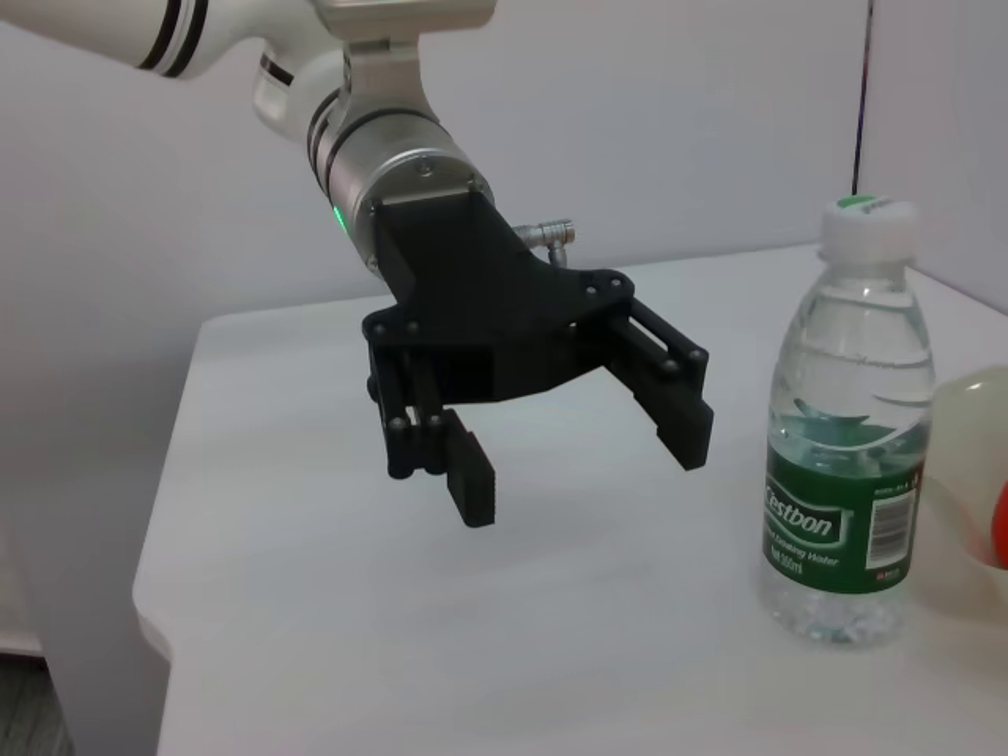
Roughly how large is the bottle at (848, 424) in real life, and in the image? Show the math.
Actual span ≈ 18.0 cm
Endpoints: (827, 643), (871, 197)
Span in the image = √((871 − 827)² + (643 − 197)²) = 448 px
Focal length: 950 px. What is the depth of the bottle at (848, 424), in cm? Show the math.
Depth = focal length × actual span ÷ span in the image = 950 × 18.0 ÷ 448 = 38.2 cm
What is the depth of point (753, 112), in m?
0.839
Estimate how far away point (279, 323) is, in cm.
78.4
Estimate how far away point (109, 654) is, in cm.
95.8
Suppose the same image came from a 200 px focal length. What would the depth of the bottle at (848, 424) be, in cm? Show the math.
Depth = focal length × actual span ÷ span in the image = 200 × 18.0 ÷ 448 = 8.0 cm
